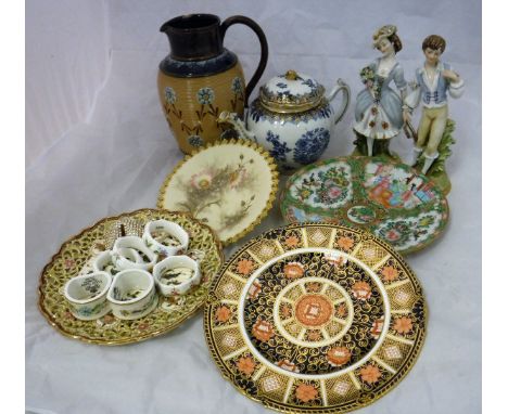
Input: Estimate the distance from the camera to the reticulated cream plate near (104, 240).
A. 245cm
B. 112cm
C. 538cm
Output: B
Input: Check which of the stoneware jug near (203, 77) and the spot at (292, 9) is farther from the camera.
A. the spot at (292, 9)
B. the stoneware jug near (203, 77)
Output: A
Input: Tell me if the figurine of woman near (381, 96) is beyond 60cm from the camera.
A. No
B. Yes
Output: B
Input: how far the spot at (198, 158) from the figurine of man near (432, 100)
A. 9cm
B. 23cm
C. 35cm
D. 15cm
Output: C
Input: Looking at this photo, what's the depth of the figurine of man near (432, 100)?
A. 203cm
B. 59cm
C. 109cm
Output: C
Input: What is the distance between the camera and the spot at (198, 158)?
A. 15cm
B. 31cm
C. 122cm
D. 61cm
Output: C
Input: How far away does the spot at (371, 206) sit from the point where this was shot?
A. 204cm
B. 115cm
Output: B
